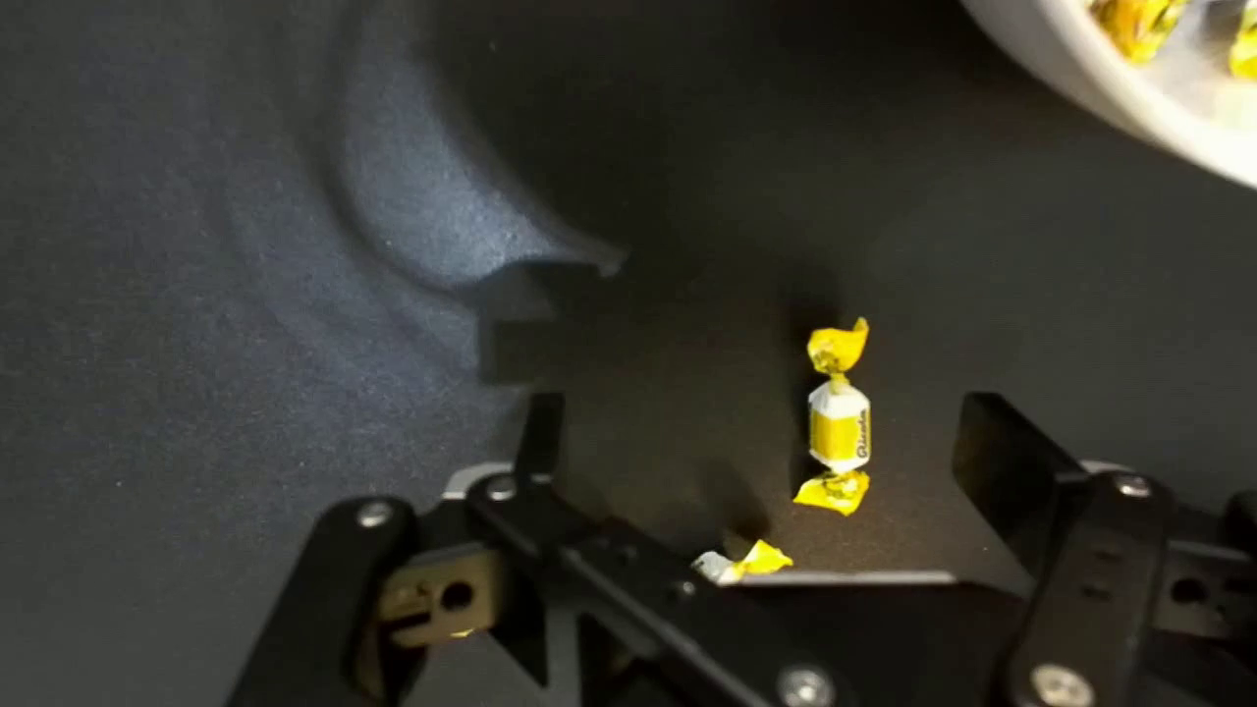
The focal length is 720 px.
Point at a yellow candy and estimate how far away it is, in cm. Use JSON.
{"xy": [836, 492], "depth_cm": 21.5}
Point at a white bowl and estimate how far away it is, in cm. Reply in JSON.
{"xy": [1159, 101], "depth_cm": 11.4}
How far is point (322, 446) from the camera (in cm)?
20.6
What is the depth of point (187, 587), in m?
0.216
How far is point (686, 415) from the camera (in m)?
0.211
